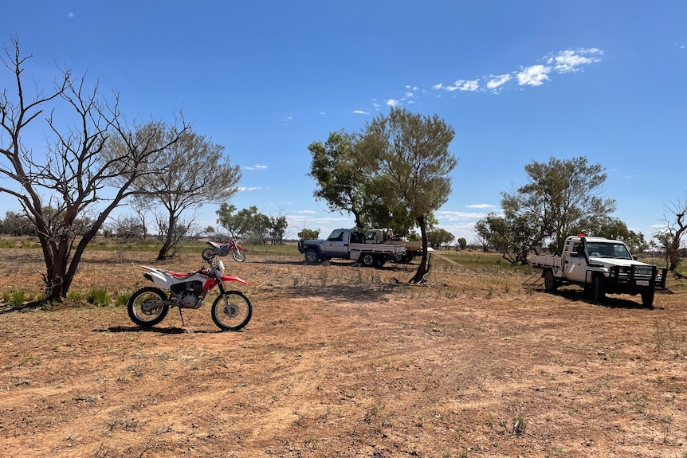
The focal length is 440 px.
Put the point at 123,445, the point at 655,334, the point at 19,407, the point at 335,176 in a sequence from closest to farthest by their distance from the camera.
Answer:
the point at 123,445, the point at 19,407, the point at 655,334, the point at 335,176

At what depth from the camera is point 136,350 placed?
231 inches

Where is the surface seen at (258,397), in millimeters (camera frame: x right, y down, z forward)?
(-825, 1642, 4305)

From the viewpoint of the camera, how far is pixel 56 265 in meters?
8.42

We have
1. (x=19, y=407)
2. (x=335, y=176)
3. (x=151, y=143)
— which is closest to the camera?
(x=19, y=407)

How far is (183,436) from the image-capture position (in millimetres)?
3439

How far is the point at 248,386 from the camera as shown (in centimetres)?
461

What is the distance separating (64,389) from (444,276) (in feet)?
52.5

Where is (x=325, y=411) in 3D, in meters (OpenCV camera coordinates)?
(-0.16, 1.66, 4.02)

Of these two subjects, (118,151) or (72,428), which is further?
(118,151)

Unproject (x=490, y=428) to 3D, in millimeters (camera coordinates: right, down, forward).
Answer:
(1229, 1665, 3701)

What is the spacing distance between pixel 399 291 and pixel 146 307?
7825 millimetres

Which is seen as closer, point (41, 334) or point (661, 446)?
point (661, 446)

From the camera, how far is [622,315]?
1016cm

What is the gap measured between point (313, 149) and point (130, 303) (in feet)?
81.3

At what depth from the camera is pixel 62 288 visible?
8625 millimetres

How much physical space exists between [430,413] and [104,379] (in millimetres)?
3385

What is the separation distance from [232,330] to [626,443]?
556 centimetres

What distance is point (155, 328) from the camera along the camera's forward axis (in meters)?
7.22

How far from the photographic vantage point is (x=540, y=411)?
13.4 feet

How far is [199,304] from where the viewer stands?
7.34m

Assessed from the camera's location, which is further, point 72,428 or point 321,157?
point 321,157

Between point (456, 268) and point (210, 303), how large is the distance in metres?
16.5
